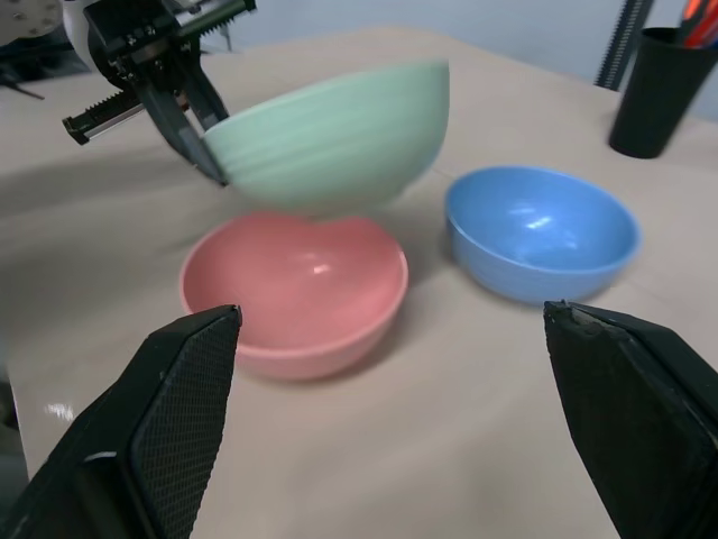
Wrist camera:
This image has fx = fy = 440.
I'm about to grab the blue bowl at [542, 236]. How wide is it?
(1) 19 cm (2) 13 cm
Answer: (2)
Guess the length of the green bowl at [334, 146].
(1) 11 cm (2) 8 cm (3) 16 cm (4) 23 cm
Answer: (1)
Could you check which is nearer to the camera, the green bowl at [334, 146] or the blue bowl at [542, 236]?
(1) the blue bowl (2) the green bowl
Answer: (2)
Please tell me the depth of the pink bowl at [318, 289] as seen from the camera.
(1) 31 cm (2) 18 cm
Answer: (1)
